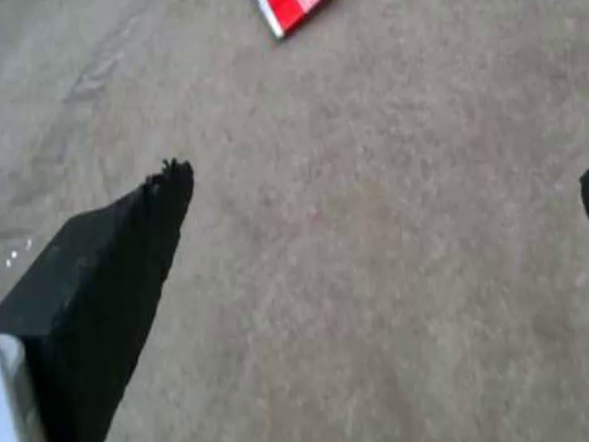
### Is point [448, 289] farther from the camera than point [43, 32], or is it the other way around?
point [43, 32]

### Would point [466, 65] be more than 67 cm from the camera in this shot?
no

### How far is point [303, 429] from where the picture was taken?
28.4 cm

